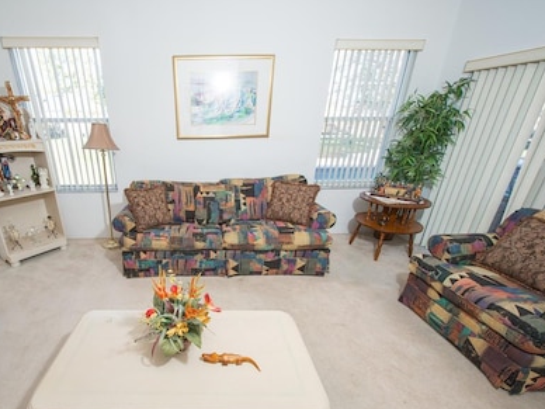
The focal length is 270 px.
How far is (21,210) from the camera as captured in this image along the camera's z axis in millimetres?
2403

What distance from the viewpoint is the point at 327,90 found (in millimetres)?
3326

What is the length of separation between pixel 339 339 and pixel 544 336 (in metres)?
0.95

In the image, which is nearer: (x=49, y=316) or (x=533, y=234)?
(x=49, y=316)

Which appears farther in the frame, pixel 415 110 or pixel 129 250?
pixel 415 110

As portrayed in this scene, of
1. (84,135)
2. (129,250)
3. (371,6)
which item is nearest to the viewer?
(129,250)

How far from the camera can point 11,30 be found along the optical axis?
2.21 meters

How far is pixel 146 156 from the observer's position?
9.59 ft

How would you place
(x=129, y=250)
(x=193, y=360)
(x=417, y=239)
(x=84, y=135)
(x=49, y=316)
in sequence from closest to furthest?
(x=193, y=360) < (x=49, y=316) < (x=129, y=250) < (x=84, y=135) < (x=417, y=239)

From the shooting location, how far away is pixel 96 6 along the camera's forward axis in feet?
7.93

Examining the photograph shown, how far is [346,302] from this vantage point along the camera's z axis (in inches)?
94.8

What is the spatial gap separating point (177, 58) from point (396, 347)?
10.3 feet

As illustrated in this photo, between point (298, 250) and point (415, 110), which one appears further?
point (415, 110)

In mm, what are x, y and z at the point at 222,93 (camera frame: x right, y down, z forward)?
(-611, -1169, 2979)

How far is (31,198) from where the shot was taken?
2454 millimetres

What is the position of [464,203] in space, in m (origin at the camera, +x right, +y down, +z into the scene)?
(1.80, 0.04, 3.36)

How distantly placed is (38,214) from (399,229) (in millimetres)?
3911

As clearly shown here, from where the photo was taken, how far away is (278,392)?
107 centimetres

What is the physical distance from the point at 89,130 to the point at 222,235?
6.31ft

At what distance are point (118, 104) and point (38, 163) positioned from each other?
1.10m

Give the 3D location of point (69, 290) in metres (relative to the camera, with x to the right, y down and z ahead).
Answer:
(-1.82, 0.77, 1.96)

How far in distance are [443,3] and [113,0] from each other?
3.25m

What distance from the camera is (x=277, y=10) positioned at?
2960 millimetres
